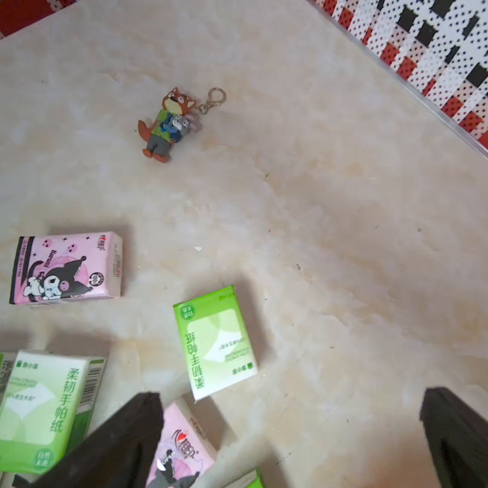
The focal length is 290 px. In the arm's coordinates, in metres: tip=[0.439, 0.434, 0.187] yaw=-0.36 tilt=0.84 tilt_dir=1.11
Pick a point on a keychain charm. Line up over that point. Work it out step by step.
Keychain charm: at (174, 124)
Where the gripper would land: (266, 386)
Offset right in the picture ≈ -0.106 m
Offset up in the picture ≈ 0.231 m
Picture right, in the arm's axes = (cos(yaw), sin(yaw)) = (cos(-0.36), sin(-0.36)) = (0.936, -0.352)
Picture up, in the arm's axes = (-sin(yaw), cos(yaw)) = (0.352, 0.936)
Move = offset right × picture right + offset up × picture up = -0.106 × (0.936, -0.352) + 0.231 × (0.352, 0.936) = (-0.018, 0.254) m
Target = tip + move = (0.439, 0.434) + (-0.018, 0.254) = (0.421, 0.688) m
Distance to move = √((-0.018)² + 0.254²) = 0.255 m
Lined up before moving (within 0.02 m)? 0.255 ≥ 0.02, so no
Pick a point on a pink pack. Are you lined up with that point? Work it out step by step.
Pink pack: at (63, 266)
Where the gripper would land: (266, 386)
Offset right in the picture ≈ -0.172 m
Offset up in the picture ≈ 0.084 m
Picture right, in the arm's axes = (cos(yaw), sin(yaw)) = (cos(-0.36), sin(-0.36)) = (0.936, -0.352)
Picture up, in the arm's axes = (-sin(yaw), cos(yaw)) = (0.352, 0.936)
Move = offset right × picture right + offset up × picture up = -0.172 × (0.936, -0.352) + 0.084 × (0.352, 0.936) = (-0.131, 0.139) m
Target = tip + move = (0.439, 0.434) + (-0.131, 0.139) = (0.308, 0.573) m
Distance to move = √((-0.131)² + 0.139²) = 0.191 m
Lined up (within 0.02 m)? 0.191 ≥ 0.02, so no
